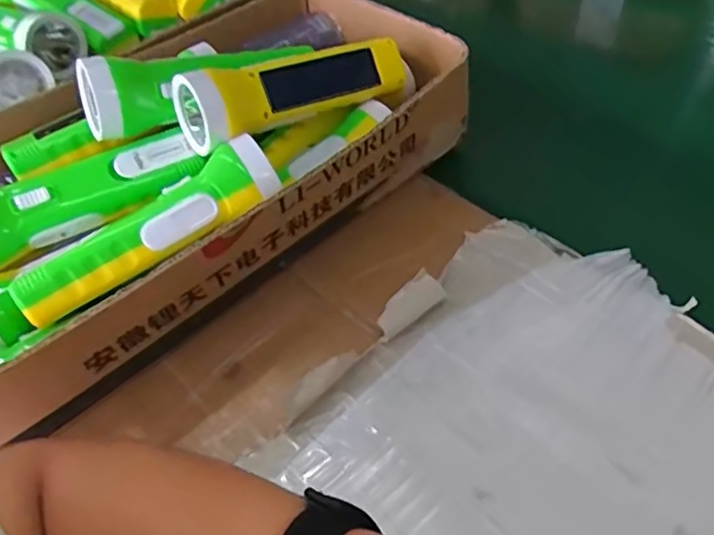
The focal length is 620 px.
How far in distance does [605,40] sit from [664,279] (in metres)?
0.642

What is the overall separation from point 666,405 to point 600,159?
62.6cm

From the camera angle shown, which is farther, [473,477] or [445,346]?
[445,346]

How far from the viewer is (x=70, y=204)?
0.398 m

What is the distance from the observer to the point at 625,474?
1.084 ft

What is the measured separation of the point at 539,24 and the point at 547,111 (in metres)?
0.130

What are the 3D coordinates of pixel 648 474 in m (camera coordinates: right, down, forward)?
(0.157, 0.111, 0.329)

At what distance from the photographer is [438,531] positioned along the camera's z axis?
31.8 cm

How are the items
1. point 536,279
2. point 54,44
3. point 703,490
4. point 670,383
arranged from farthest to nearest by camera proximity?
1. point 54,44
2. point 536,279
3. point 670,383
4. point 703,490

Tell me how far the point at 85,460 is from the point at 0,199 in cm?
20.1

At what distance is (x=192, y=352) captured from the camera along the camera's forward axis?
40.8 centimetres

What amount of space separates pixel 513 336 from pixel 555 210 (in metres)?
0.636

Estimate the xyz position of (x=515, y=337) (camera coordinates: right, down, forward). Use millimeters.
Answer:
(99, 44, 386)

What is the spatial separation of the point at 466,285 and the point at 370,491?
0.503 ft

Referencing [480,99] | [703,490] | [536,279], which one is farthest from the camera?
[480,99]

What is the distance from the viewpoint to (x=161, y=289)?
35.7 centimetres

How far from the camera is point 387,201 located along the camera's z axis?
1.568 feet

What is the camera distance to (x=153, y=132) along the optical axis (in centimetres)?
41.9

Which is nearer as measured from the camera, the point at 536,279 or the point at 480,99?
the point at 536,279

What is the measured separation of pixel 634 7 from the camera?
2.271 feet

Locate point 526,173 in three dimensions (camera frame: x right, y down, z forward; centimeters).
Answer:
(25.9, -14.4, 94.2)

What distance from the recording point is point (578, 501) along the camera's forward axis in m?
0.325

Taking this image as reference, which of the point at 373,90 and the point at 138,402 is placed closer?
the point at 138,402
